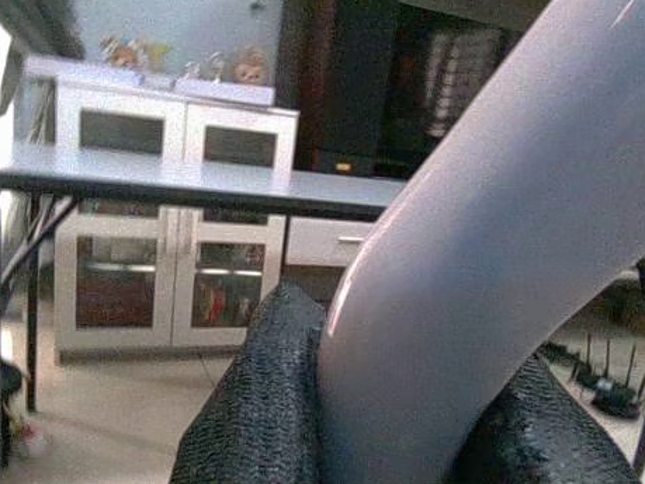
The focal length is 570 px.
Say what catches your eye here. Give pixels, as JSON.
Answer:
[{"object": "pale grey dustpan handle", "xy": [506, 247]}]

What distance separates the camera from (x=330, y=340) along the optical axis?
2.73 inches

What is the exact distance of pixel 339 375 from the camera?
6.7 cm

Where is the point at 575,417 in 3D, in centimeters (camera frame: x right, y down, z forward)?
(2.9, 2.0, 6.5)

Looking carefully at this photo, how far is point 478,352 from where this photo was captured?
6.1cm

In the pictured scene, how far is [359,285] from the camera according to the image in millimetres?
67

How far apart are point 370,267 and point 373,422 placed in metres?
0.02

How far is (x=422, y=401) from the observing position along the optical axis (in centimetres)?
6.3

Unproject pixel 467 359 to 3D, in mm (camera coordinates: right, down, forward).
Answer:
(16, 13, 61)

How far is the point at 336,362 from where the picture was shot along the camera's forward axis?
0.221 feet

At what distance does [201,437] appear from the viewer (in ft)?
0.19

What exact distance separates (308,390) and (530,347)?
0.084 ft

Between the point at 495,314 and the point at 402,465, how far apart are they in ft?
0.07

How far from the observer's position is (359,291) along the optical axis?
67mm

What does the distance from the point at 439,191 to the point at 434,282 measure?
0.01 meters
